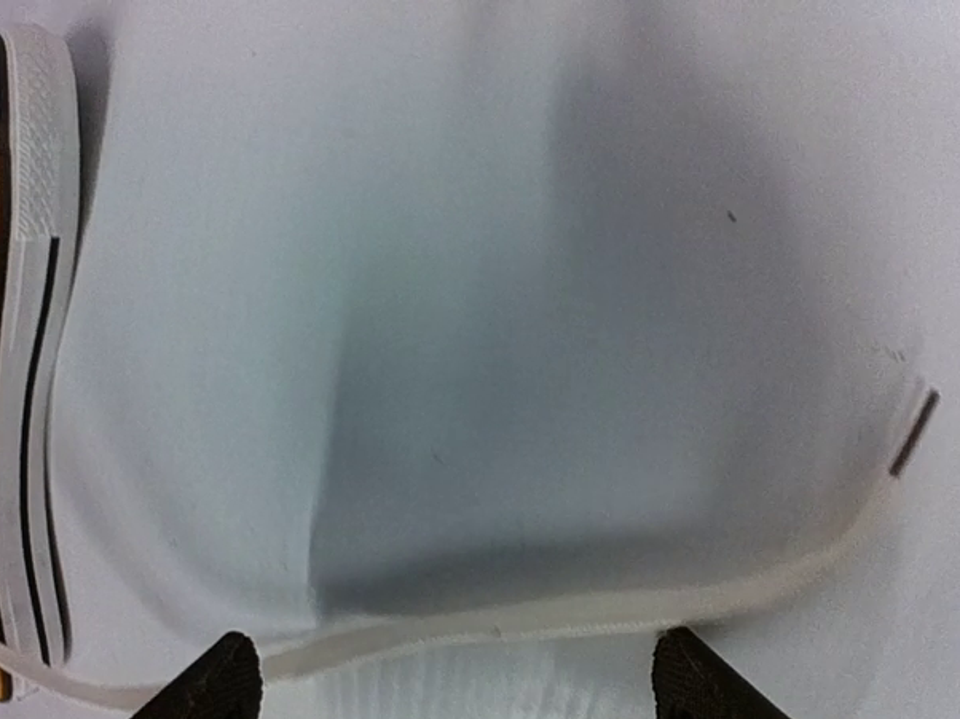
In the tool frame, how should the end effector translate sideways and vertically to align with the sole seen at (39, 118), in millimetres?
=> You'd move 126 mm to the left and 106 mm up.
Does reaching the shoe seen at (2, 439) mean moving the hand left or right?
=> Left, no doubt.
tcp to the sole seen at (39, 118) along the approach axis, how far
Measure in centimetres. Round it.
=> Roughly 8 cm.
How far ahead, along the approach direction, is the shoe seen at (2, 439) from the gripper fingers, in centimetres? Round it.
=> The shoe seen at (2, 439) is 5 cm ahead.
